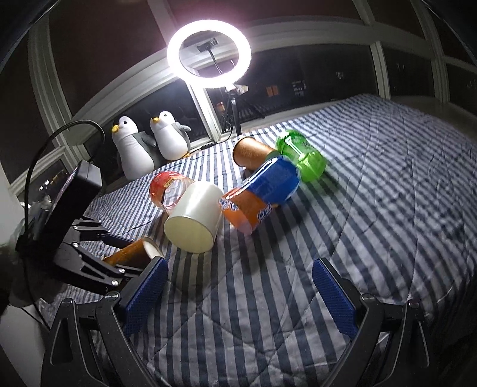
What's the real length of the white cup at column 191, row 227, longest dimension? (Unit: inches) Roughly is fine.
Roughly 4 inches.
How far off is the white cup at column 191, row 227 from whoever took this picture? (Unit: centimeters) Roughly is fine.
Roughly 24 centimeters.
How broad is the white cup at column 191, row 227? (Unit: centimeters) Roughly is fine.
Roughly 7 centimeters.
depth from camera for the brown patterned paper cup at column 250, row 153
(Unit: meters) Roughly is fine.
Roughly 0.35 meters.
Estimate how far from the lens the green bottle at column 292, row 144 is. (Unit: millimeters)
Roughly 317 millimeters.
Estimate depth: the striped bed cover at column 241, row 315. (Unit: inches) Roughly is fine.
Roughly 7 inches.
